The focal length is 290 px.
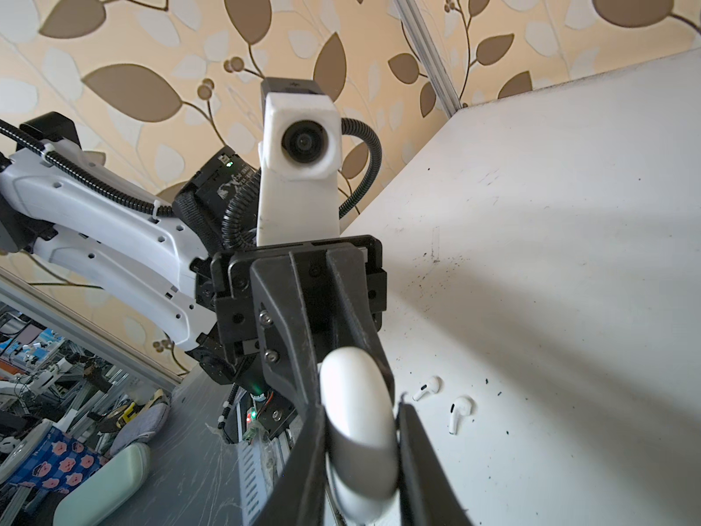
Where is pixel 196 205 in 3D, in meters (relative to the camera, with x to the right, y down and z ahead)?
(-0.117, -0.042, 0.230)

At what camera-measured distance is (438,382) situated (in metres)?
0.321

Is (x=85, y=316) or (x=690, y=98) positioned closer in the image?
(x=690, y=98)

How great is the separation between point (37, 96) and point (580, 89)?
0.963 meters

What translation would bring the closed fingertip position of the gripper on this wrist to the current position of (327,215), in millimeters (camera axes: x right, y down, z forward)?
(-16, -75, 83)

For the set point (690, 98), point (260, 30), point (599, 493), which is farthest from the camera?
point (260, 30)

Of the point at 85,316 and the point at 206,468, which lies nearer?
the point at 206,468

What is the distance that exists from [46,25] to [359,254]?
2.396 feet

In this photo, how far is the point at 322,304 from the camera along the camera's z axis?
0.176 metres

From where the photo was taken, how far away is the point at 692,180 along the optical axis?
0.282 meters

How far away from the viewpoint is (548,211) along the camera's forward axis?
14.68 inches

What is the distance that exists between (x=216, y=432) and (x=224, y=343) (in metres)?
0.422

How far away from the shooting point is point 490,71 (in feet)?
2.271

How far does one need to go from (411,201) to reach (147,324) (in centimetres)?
64.6

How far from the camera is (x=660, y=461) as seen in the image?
0.609 ft

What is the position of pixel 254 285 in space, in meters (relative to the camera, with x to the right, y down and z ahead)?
(-0.048, 0.010, 0.151)

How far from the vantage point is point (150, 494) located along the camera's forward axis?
0.516 meters

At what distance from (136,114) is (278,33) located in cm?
33.5

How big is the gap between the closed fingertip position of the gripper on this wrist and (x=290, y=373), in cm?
6.1

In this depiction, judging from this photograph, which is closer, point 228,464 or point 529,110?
point 228,464

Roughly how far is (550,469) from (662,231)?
234mm

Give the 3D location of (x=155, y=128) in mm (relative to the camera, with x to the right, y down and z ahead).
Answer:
(-395, -257, 607)

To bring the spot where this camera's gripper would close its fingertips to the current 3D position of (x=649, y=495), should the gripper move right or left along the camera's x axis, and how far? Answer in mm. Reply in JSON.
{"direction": "right", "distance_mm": 184}

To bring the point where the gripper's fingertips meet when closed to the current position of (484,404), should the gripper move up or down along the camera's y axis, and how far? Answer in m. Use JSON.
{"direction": "down", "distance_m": 0.076}

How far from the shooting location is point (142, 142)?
0.605 metres

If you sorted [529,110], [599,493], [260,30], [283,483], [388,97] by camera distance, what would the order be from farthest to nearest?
[388,97], [260,30], [529,110], [599,493], [283,483]

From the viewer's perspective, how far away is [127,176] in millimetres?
610
